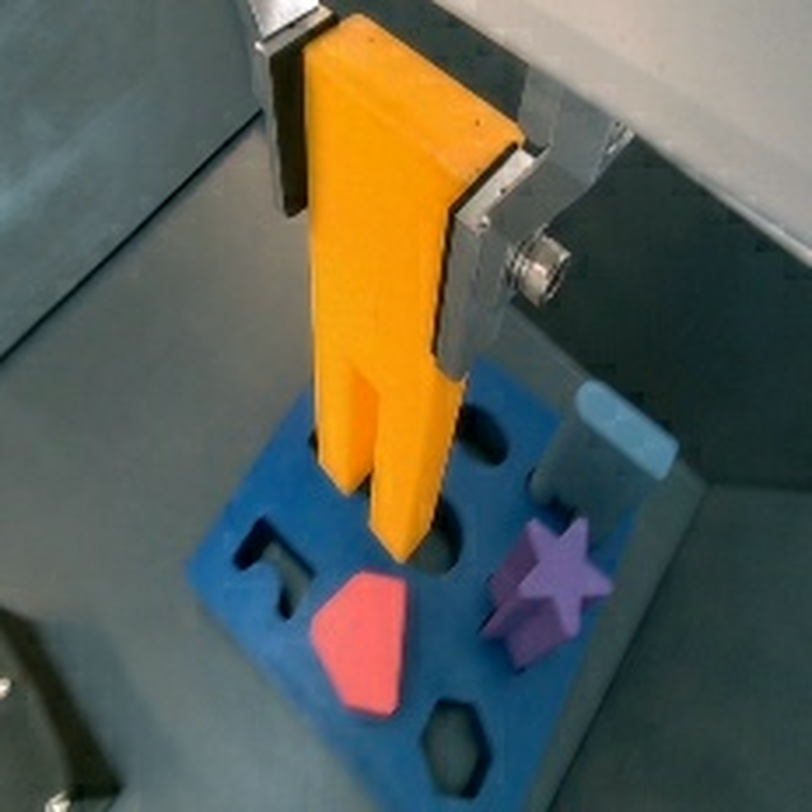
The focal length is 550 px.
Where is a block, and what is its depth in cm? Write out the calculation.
Location: (358, 631)
Opposite edges: (311, 639), (399, 645)
Size in pixels = sqrt((399 - 311)**2 + (645 - 639)**2) = 88 px
True size ~ 4.8 cm
Depth = focal length * true size / size in pixels = 550 * 4.8 / 88 = 30.0 cm
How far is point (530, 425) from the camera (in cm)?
39.5
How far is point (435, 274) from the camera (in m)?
0.131
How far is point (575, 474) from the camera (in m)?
0.324
